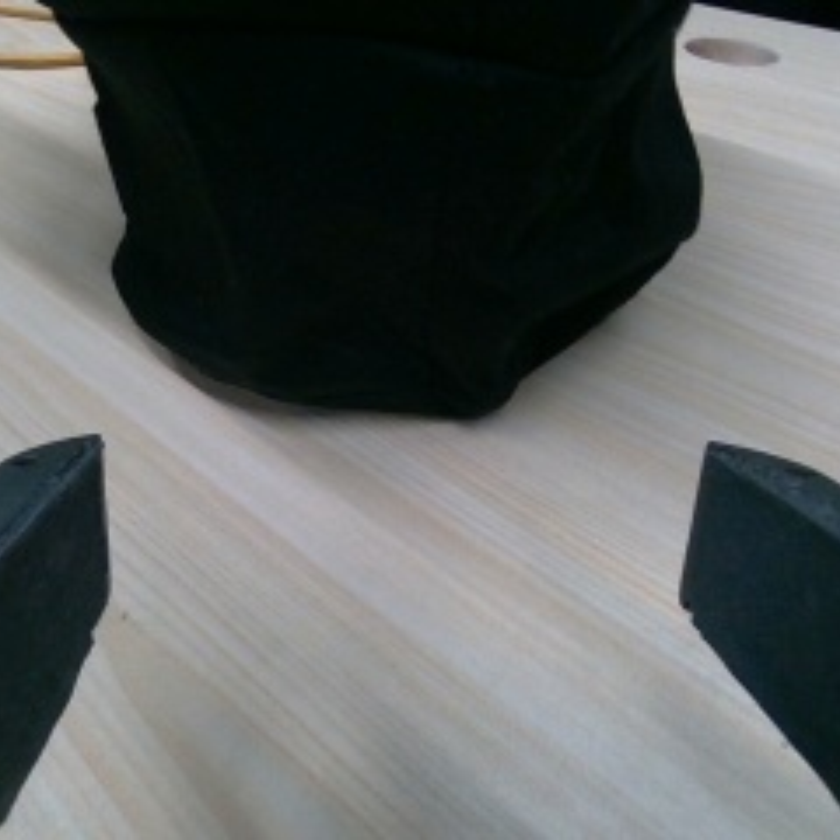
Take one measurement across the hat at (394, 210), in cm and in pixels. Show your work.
Actual span ≈ 15.1 cm
Edges: (124, 210), (698, 210)
Apparent span = 698 - 124 = 574 px
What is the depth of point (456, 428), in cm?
19.3
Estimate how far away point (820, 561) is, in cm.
7.6
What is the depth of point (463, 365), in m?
0.182
